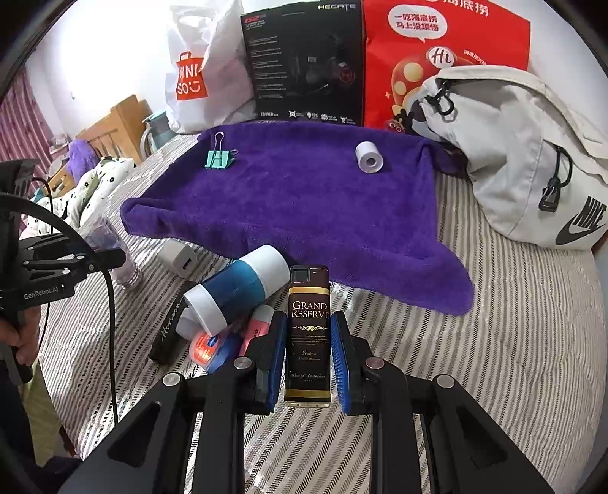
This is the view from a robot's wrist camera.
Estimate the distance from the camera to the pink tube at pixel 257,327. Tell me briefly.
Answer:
0.158 metres or so.
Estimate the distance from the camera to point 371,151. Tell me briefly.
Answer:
0.240 metres or so.
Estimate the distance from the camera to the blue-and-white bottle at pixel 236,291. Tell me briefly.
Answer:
0.148 metres or so.
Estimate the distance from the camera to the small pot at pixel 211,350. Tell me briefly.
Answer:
0.143 metres or so.
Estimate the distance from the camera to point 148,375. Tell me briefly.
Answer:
0.146 metres or so.
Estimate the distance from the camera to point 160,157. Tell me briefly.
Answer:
0.389 metres or so.
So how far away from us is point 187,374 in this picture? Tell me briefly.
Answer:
Roughly 0.148 metres from the viewpoint.
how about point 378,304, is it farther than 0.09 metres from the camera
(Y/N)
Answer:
Y
